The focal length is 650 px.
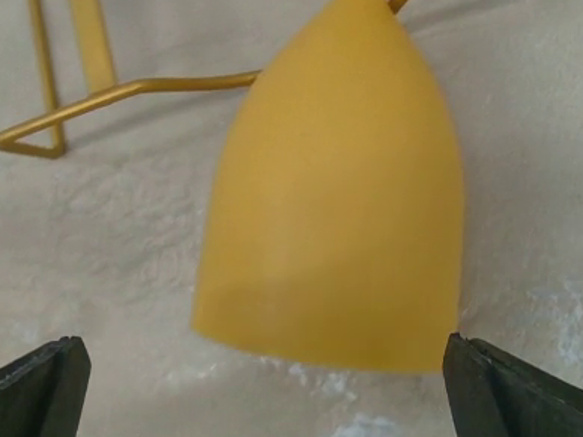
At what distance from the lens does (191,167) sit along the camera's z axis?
266 millimetres

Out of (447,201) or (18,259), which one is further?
(18,259)

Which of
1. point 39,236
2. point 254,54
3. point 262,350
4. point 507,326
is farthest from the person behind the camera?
point 39,236

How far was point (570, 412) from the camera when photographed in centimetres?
9.6

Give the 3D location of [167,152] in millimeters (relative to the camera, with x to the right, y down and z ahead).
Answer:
(-51, -27, 270)

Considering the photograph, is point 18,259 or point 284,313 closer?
point 284,313

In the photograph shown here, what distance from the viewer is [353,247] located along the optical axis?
0.556 ft

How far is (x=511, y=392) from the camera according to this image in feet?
0.36

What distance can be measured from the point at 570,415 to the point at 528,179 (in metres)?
0.14

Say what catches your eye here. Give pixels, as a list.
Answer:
- yellow wine glass (341, 212)

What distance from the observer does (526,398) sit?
0.10m

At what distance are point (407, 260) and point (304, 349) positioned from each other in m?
0.04

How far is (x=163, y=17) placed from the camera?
0.27m

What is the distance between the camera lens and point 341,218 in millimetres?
170

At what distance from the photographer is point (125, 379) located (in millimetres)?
271

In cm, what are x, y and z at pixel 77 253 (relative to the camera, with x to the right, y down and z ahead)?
(-9.3, 1.5, 28.1)

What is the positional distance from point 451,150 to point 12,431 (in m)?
0.14

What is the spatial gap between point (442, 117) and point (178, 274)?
129 mm
